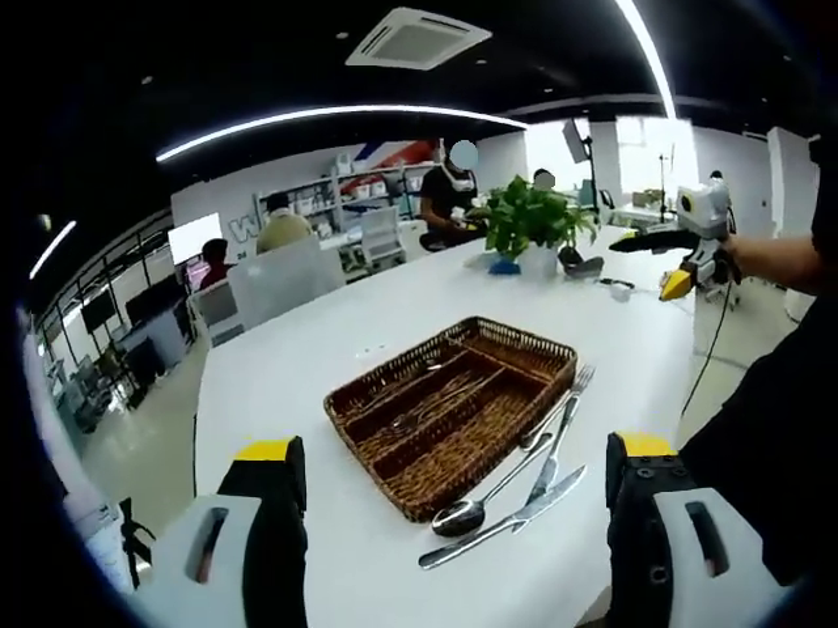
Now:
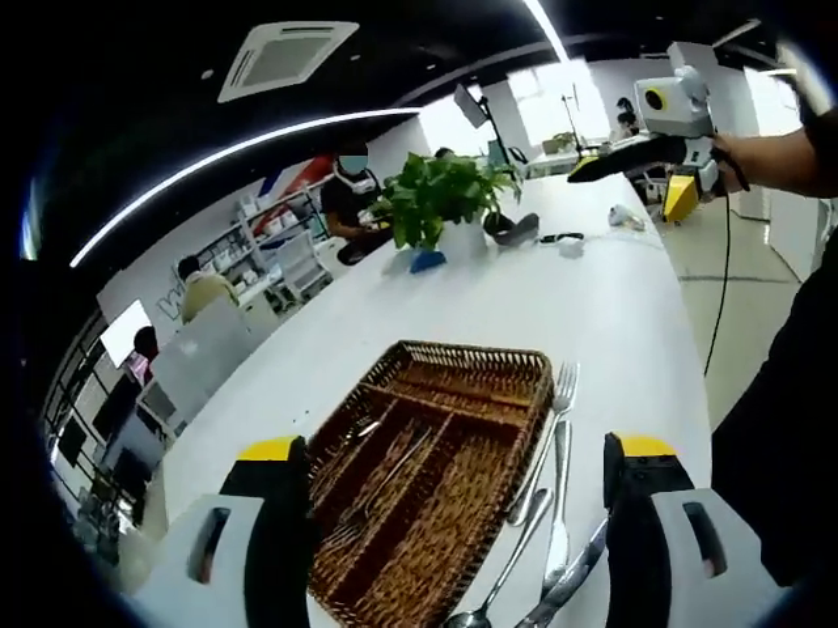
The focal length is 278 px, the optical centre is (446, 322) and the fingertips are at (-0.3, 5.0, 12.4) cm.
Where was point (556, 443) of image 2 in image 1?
[566, 409]
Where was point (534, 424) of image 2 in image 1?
[556, 389]
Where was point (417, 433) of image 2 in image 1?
[471, 378]
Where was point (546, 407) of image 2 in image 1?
[566, 386]
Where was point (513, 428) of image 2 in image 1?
[543, 385]
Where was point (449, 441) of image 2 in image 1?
[495, 387]
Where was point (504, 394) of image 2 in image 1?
[540, 371]
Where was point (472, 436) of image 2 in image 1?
[510, 389]
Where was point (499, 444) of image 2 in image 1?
[528, 398]
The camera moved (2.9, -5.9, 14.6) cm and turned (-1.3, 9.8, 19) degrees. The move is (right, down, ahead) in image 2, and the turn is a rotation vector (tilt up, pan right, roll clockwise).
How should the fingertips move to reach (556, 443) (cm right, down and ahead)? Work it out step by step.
Same point in image 1: (566, 409)
Lens distortion: too large to triangulate
Estimated depth: about 25.6 cm
Right of the camera: about 11.6 cm
Down from the camera: about 12.7 cm
From the fingertips = (right, down, depth) - fingertips = (11.6, 12.7, 25.6) - (-0.3, 5.0, 12.4) = (11.9, 7.7, 13.2) cm
Would the fingertips close on that exact spot? no
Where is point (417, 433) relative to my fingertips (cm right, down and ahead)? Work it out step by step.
Same point in image 1: (471, 378)
Lens distortion: too large to triangulate
Estimated depth: about 32.6 cm
Right of the camera: about -3.7 cm
Down from the camera: about 14.0 cm
From the fingertips = (right, down, depth) - fingertips = (-3.7, 14.0, 32.6) - (-0.3, 5.0, 12.4) = (-3.4, 9.0, 20.2) cm
Would the fingertips close on that exact spot? no
